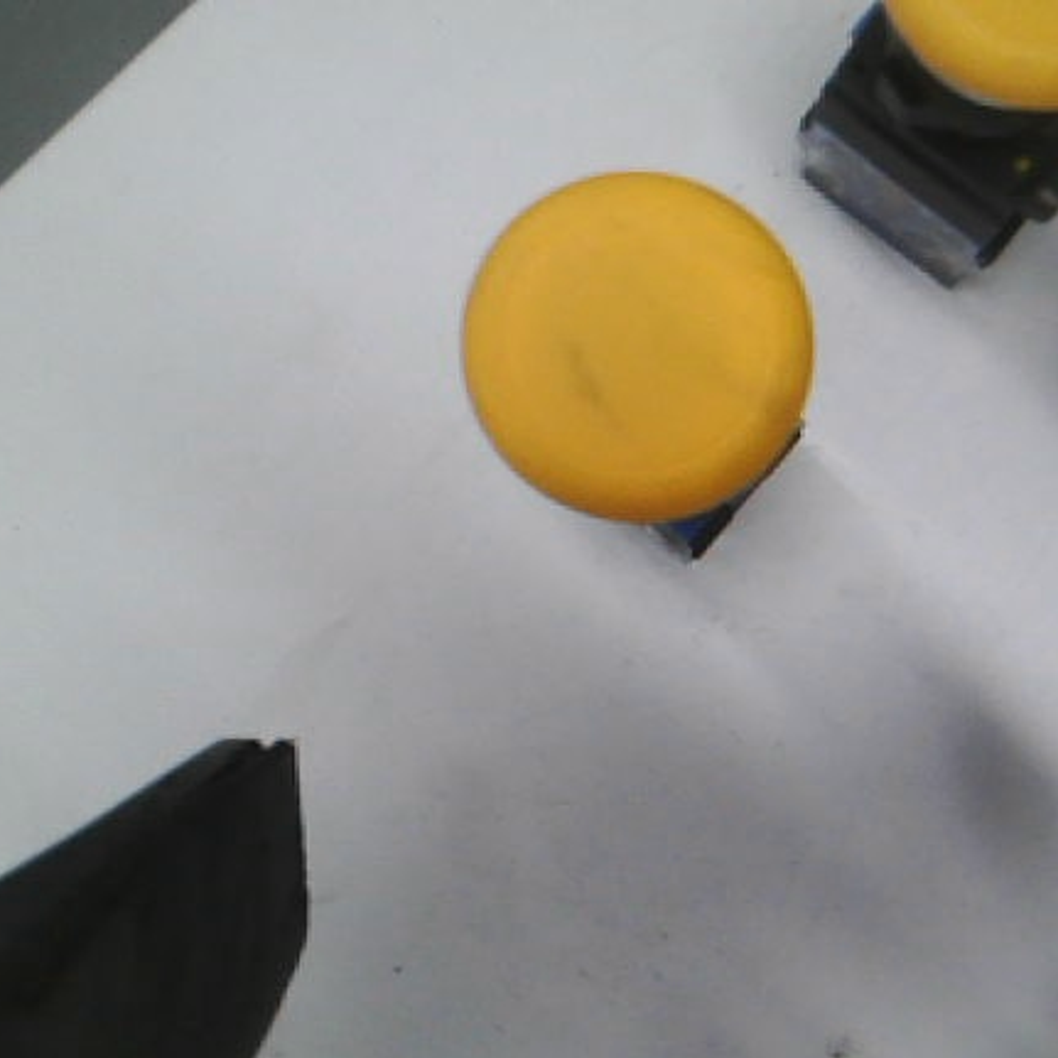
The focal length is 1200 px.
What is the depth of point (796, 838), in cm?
19.5
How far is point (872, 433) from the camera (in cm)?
19.9
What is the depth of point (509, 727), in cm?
19.6
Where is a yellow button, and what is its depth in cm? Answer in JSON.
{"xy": [639, 342], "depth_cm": 12.7}
